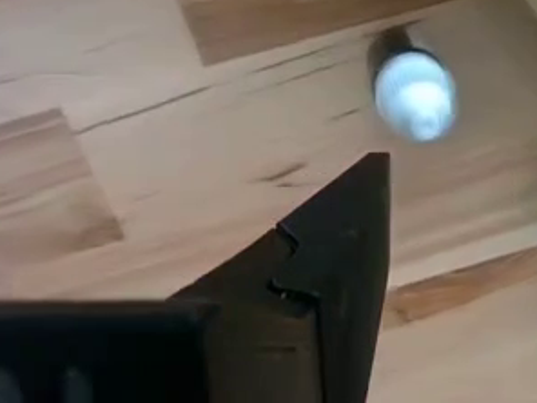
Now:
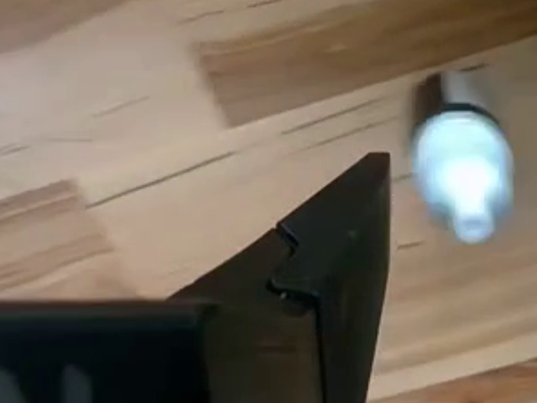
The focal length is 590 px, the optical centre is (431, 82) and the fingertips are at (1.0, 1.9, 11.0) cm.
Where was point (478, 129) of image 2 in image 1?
[429, 65]
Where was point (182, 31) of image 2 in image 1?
out of view
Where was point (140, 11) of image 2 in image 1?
out of view
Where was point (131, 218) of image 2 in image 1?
[115, 144]
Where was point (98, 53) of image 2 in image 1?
out of view
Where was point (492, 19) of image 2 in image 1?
out of view
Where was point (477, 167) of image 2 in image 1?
[430, 87]
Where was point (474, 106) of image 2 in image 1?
[424, 49]
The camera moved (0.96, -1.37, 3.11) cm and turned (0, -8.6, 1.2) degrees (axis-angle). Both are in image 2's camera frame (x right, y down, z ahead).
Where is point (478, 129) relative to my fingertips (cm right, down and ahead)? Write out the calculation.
In image 1: (429, 65)
Lens distortion: small
With the camera's turn undone = (429, 65) rotated by (0, 8.6, -1.2) degrees = (518, 64)
Parallax in y = 64 − 129 = -65 px
Pixels from centre = 64 − 82 = -18 px
Depth = (focal length × move down − pixels from centre × move ahead) / parallax = (590 × (-1.37) − (-18) × 3.11) / (-65) = (-808.3 − (-55.98)) / (-65) = -752.32 / (-65) = 11.6 cm
Right of the camera = (x − centre x) × depth / focal length = (478 − 431) × 11.6 / 590 = 0.9 cm
Down from the camera = (y − centre y) × depth / focal length = (129 − 82) × 11.6 / 590 = 0.9 cm
Offset = (right, down, depth) − fingertips = (0.9, 0.9, 11.6) − (1.0, 1.9, 11.0) = (-0.1, -1.0, 0.6) cm
Between the fingers? maybe
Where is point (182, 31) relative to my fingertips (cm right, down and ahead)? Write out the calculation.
In image 1: out of view, so can't triangulate
Depth by eye ≈ 12.4 cm
Right of the camera = (x − centre x) × depth / focal length = (182 − 431) × 12.4 / 590 = -5.2 cm
Down from the camera = (y − centre y) × depth / focal length = (31 − 82) × 12.4 / 590 = -1.1 cm
Offset = (right, down, depth) − fingertips = (-5.2, -1.1, 12.4) − (1.0, 1.9, 11.0) = (-6.2, -3.0, 1.4) cm
Between the fingers? no
